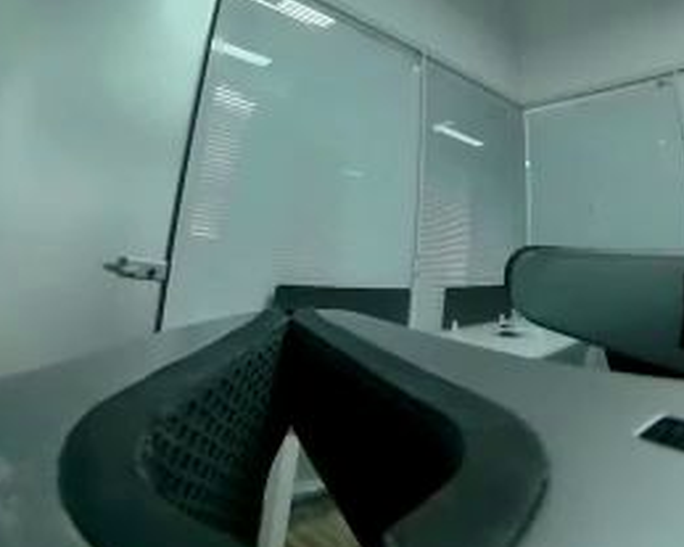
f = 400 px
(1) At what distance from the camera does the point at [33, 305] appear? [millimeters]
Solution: Approximately 1136 millimeters.
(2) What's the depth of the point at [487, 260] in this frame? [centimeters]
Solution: Approximately 269.6 centimeters.
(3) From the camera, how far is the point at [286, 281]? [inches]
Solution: Approximately 68.3 inches.
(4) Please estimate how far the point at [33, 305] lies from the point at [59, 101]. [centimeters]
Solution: Approximately 69.9 centimeters.
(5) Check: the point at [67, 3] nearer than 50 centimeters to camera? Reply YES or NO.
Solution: NO.
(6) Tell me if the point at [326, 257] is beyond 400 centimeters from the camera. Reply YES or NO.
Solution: NO.
